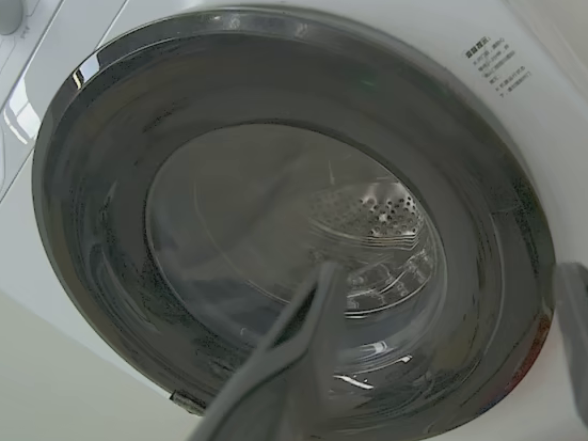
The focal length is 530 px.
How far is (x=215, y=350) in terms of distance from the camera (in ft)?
2.080

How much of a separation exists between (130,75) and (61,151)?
0.109 meters

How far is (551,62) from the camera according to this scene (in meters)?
0.365

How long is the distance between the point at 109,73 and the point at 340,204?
0.225m

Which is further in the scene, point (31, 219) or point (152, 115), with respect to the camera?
point (31, 219)

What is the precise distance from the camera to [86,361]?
146.3 cm

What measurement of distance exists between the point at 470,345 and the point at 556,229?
0.459 feet

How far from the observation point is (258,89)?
1.384 ft

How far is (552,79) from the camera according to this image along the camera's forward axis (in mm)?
371

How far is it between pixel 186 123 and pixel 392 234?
221 mm

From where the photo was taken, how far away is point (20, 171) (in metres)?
0.582

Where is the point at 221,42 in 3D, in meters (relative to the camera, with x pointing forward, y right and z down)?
(0.400, -0.048, -0.123)

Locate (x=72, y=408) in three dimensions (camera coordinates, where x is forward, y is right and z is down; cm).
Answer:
(139.2, -51.0, 44.6)

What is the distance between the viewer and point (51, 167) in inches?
20.55

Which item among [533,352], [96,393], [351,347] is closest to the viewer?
[533,352]

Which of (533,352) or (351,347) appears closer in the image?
(533,352)

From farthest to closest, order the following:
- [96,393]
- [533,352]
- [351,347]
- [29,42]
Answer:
[96,393] → [351,347] → [29,42] → [533,352]

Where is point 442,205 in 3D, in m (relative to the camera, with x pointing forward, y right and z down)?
(0.428, 0.121, -0.013)

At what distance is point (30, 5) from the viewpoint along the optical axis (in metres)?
0.497

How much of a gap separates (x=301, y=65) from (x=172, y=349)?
0.374 m

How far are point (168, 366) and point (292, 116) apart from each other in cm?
34.7

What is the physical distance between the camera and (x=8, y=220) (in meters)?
0.620

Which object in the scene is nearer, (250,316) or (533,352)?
(533,352)
